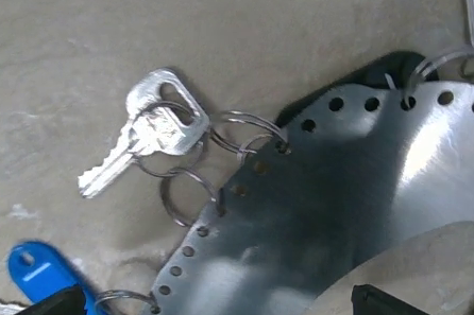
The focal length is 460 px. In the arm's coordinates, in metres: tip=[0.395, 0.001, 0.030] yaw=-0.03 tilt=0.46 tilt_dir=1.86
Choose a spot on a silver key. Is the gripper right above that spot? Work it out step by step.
Silver key: pixel (154, 133)
Spot straight below the gripper: (225, 261)
Offset right in the image ~ -0.022 m
Offset up in the image ~ 0.045 m
Image right, in the arm's axes = (cos(yaw), sin(yaw)) = (cos(-0.03), sin(-0.03)) = (1.000, -0.030)
Image up, in the arm's axes = (-sin(yaw), cos(yaw)) = (0.030, 1.000)
Move = offset right * image right + offset up * image up = -0.022 * (1.000, -0.030) + 0.045 * (0.030, 1.000) = (-0.021, 0.046) m
Target = tip + move = (0.395, 0.001) + (-0.021, 0.046) = (0.374, 0.047) m
Length of the move = sqrt((-0.021)**2 + 0.046**2) = 0.051 m
Lined up (within 0.02 m)? 0.051 >= 0.02, so no
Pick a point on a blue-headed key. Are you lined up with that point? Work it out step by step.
Blue-headed key: pixel (41, 272)
Spot straight below the gripper: (225, 261)
Offset right in the image ~ -0.069 m
Offset up in the image ~ -0.009 m
Image right, in the arm's axes = (cos(yaw), sin(yaw)) = (cos(-0.03), sin(-0.03)) = (1.000, -0.030)
Image up, in the arm's axes = (-sin(yaw), cos(yaw)) = (0.030, 1.000)
Move = offset right * image right + offset up * image up = -0.069 * (1.000, -0.030) + (-0.009) * (0.030, 1.000) = (-0.069, -0.007) m
Target = tip + move = (0.395, 0.001) + (-0.069, -0.007) = (0.326, -0.006) m
Length of the move = sqrt((-0.069)**2 + (-0.007)**2) = 0.069 m
Lined up (within 0.02 m)? 0.069 >= 0.02, so no
